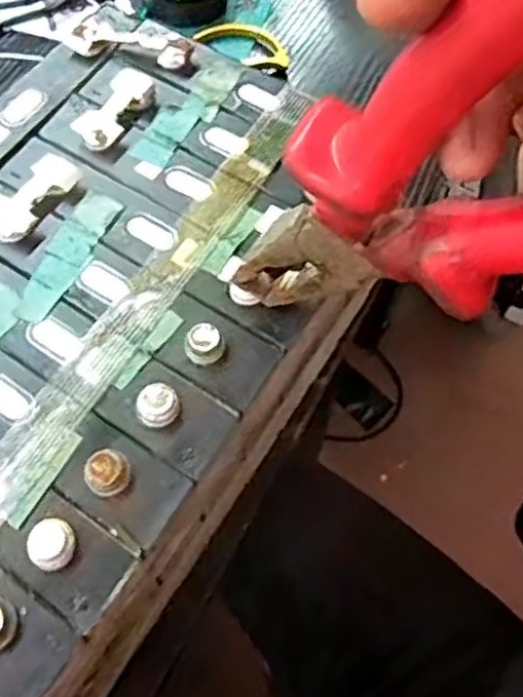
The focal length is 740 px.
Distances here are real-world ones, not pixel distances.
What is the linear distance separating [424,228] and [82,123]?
17.0cm

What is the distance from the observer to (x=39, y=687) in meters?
0.225

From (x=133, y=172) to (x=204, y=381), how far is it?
9.9 cm

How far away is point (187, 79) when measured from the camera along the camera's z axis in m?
0.323

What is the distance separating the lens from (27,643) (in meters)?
0.231

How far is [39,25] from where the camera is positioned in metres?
0.475

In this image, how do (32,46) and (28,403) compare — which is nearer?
(28,403)

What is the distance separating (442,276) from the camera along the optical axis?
0.203 metres

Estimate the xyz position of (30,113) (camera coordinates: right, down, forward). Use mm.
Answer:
(-105, -107, 317)

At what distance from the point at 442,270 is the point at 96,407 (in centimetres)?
12.9

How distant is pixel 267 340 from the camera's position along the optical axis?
0.901ft

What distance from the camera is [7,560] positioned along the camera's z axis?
0.239 metres

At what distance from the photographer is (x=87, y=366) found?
0.877 feet

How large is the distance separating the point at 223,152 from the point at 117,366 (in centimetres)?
10.6

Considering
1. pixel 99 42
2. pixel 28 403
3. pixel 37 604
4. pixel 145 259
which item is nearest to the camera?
pixel 37 604

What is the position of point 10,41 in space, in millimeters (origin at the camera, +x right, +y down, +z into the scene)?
(-171, -210, 473)

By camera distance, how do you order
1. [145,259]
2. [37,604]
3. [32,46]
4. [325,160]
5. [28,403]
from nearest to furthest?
1. [325,160]
2. [37,604]
3. [28,403]
4. [145,259]
5. [32,46]

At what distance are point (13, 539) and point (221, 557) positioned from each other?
0.120m

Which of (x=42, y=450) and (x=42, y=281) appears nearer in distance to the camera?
(x=42, y=450)

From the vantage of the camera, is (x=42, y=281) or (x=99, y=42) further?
(x=99, y=42)

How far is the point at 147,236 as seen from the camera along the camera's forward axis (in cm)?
29.1

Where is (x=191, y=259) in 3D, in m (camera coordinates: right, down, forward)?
(-0.028, -0.036, 0.287)

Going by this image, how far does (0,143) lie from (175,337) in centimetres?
12.5
